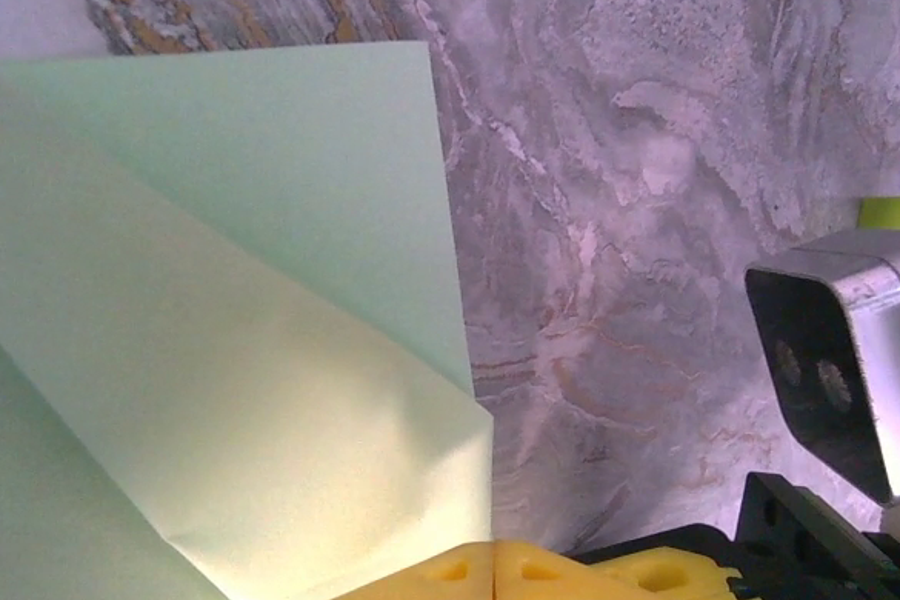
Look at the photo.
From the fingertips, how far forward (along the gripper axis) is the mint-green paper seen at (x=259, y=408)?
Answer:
0.007 metres ahead.
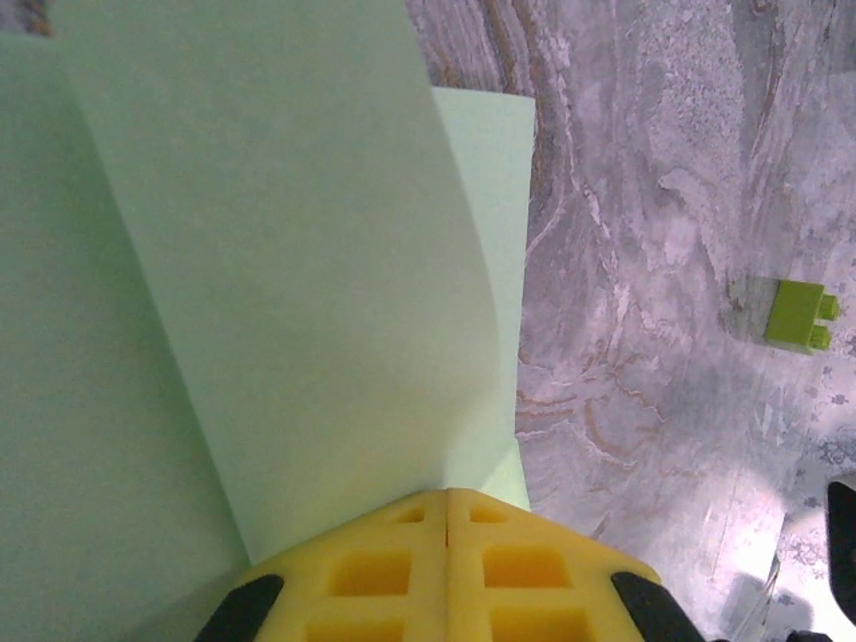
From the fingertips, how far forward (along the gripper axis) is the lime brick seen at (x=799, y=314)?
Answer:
0.169 metres ahead.
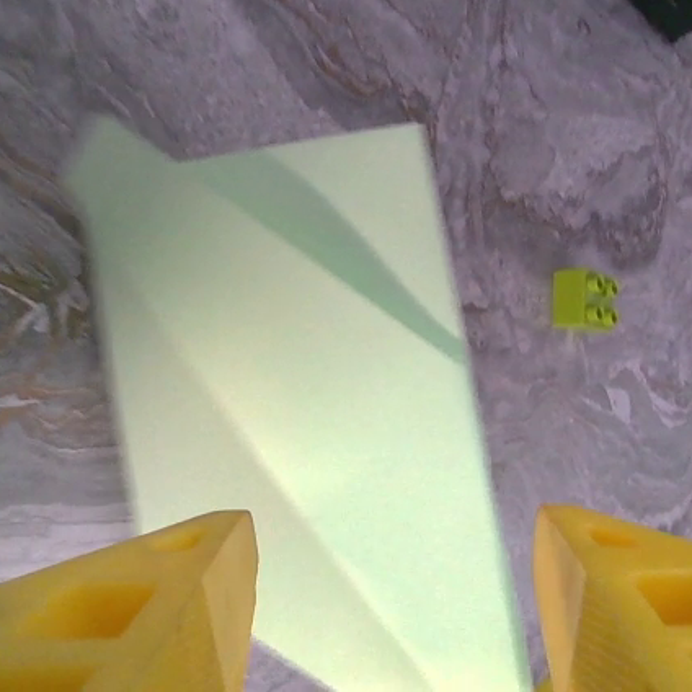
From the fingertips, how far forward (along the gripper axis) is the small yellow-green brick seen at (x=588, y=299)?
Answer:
0.240 metres ahead.
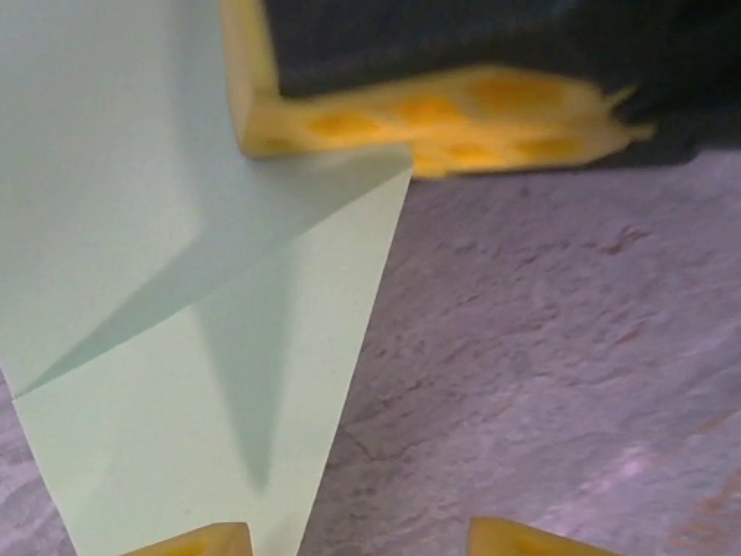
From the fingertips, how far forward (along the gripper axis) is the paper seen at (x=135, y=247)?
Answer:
0.054 metres ahead.
